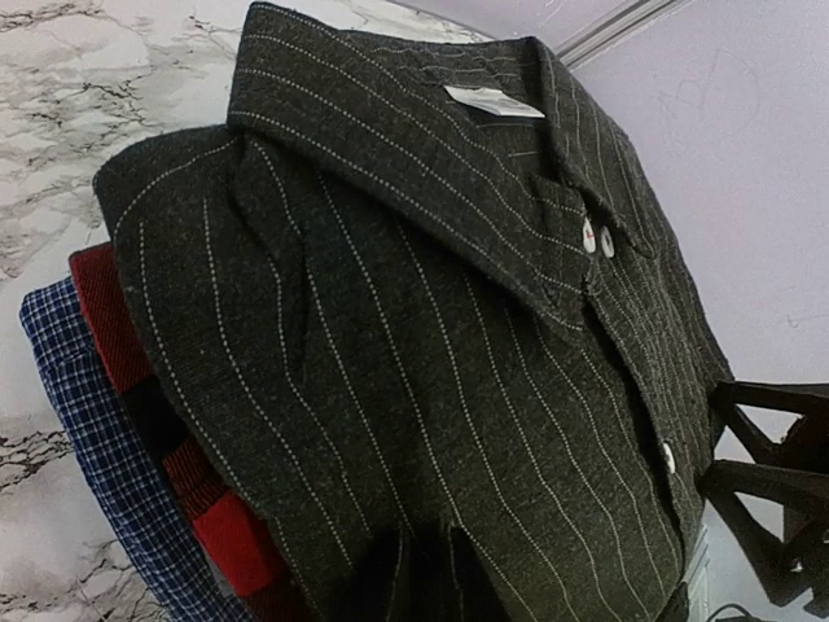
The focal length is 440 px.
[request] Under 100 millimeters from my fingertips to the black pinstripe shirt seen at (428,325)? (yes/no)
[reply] Yes.
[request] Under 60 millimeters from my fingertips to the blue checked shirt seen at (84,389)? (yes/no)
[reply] No.
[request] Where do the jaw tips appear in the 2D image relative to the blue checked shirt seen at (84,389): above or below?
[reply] Below.
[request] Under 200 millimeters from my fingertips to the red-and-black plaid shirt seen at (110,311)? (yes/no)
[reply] Yes.
